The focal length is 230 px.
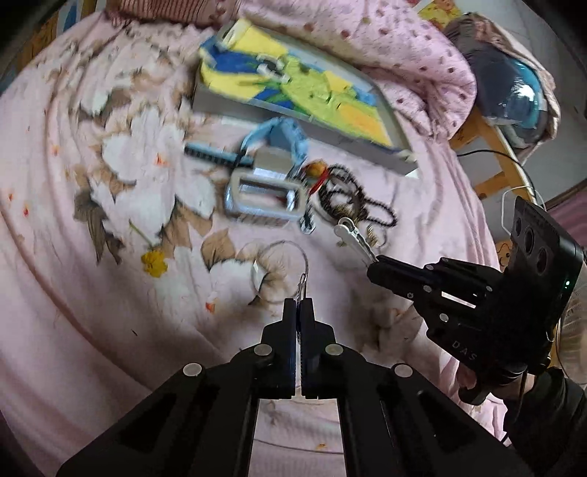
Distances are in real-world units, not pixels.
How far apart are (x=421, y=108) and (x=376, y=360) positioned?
0.603m

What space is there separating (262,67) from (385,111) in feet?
0.859

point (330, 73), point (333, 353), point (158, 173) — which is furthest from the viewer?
point (330, 73)

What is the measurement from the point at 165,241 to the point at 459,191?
603 millimetres

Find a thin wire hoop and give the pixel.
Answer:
(281, 270)

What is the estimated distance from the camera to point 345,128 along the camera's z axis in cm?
29.7

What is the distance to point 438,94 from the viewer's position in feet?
1.266

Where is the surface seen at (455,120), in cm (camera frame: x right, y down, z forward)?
(43.8, -34.5, 42.1)

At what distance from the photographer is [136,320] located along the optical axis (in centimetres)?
10.9

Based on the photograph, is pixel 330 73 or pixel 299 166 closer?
pixel 299 166

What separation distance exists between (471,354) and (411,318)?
13.6 cm

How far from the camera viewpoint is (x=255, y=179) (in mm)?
163

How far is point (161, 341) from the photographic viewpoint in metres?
0.113

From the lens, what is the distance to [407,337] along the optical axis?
0.206 metres

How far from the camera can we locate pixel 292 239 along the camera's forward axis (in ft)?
0.627

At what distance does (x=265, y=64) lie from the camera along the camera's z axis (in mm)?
268

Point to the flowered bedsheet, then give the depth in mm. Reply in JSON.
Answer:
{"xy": [110, 257], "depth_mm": 109}

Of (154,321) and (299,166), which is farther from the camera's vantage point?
(299,166)

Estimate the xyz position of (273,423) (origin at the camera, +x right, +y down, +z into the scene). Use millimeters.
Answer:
(-15, 128, 126)
